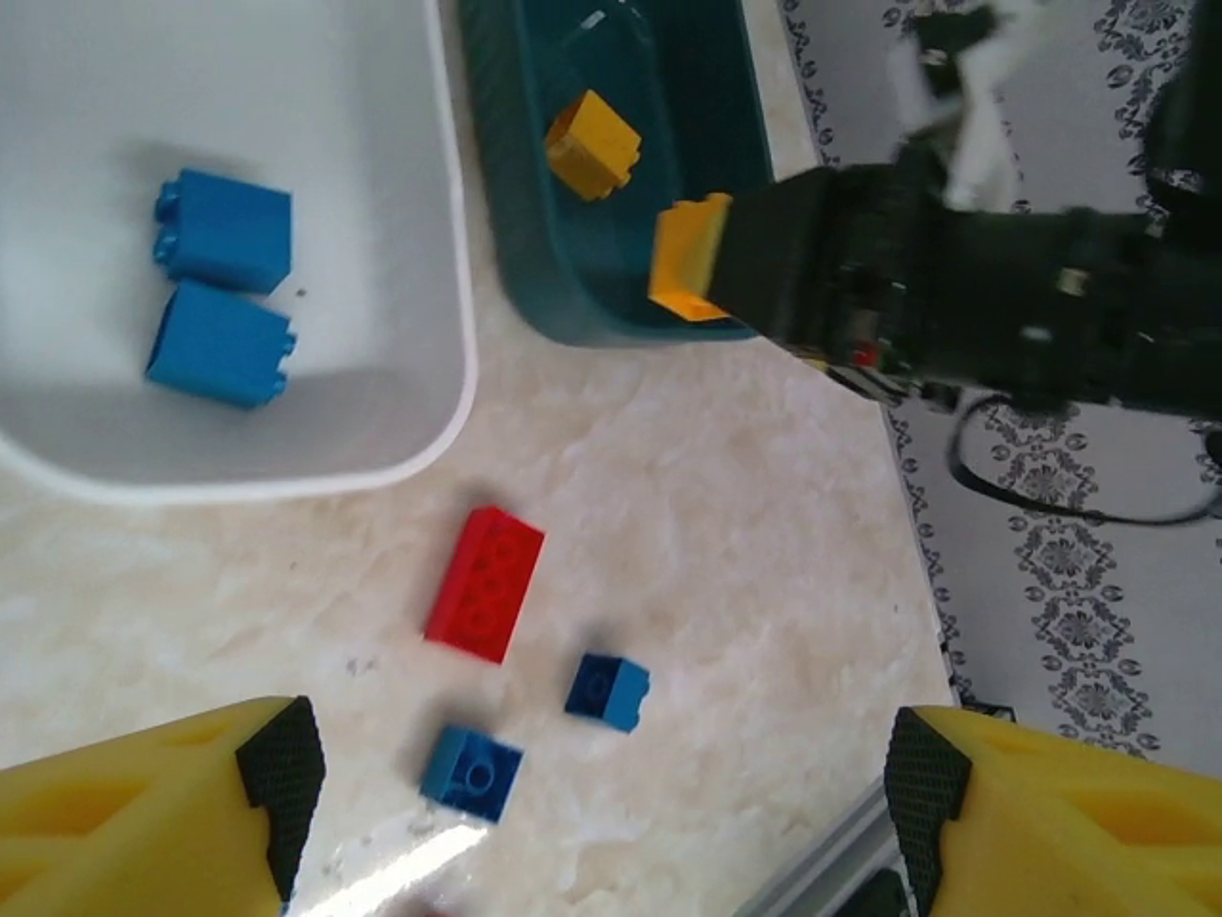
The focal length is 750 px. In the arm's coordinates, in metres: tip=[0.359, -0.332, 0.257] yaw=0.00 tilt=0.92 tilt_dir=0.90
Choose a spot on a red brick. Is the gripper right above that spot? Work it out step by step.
Red brick: at (484, 583)
Where the gripper would land: (188, 662)
Error right in the picture ≈ 0.109 m
Error up in the picture ≈ 0.034 m
Picture right, in the arm's axes = (cos(yaw), sin(yaw)) = (cos(0.00), sin(0.00)) = (1.000, 0.000)
Picture up, in the arm's axes = (-sin(yaw), cos(yaw)) = (0.000, 1.000)
Move = error right · picture right + error up · picture up = 0.109 · (1.000, 0.000) + 0.034 · (0.000, 1.000) = (0.109, 0.034) m
Goal = tip + move = (0.359, -0.332) + (0.109, 0.034) = (0.468, -0.298) m
Length of the move = √(0.109² + 0.034²) = 0.114 m
Lined up (within 0.02 m)? 0.114 ≥ 0.02, so no
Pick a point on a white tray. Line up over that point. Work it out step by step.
White tray: at (449, 383)
Where the gripper would land: (188, 662)
Error right in the picture ≈ 0.067 m
Error up in the picture ≈ 0.107 m
Picture right, in the arm's axes = (cos(yaw), sin(yaw)) = (cos(0.00), sin(0.00)) = (1.000, 0.000)
Picture up, in the arm's axes = (-sin(yaw), cos(yaw)) = (0.000, 1.000)
Move = error right · picture right + error up · picture up = 0.067 · (1.000, 0.000) + 0.107 · (0.000, 1.000) = (0.067, 0.107) m
Goal = tip + move = (0.359, -0.332) + (0.067, 0.107) = (0.426, -0.225) m
Length of the move = √(0.067² + 0.107²) = 0.126 m
Lined up before moving (within 0.02 m)? 0.126 ≥ 0.02, so no
